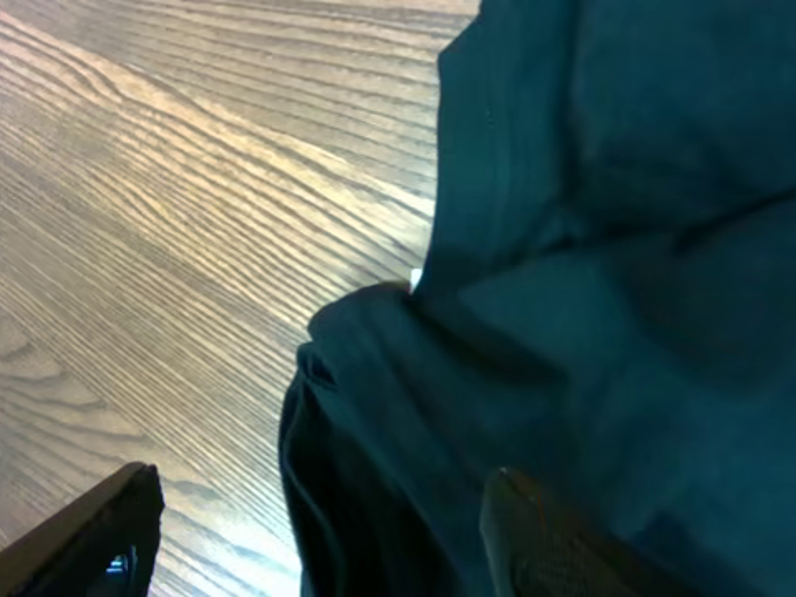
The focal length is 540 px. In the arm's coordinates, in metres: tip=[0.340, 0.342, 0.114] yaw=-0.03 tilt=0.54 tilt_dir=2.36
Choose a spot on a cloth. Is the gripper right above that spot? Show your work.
Cloth: at (611, 354)
Where the gripper would land: (439, 378)
Gap right in the picture: about 0.054 m
Gap up in the picture: about 0.013 m
Picture right, in the arm's axes = (cos(yaw), sin(yaw)) = (cos(-0.03), sin(-0.03)) = (1.000, -0.030)
Picture up, in the arm's axes = (-sin(yaw), cos(yaw)) = (0.030, 1.000)
Move = gap right * picture right + gap up * picture up = 0.054 * (1.000, -0.030) + 0.013 * (0.030, 1.000) = (0.054, 0.011) m
Goal = tip + move = (0.340, 0.342) + (0.054, 0.011) = (0.394, 0.353) m
Length of the move = sqrt(0.054^2 + 0.011^2) = 0.055 m
Lined up (within 0.02 m)? 0.055 >= 0.02, so no
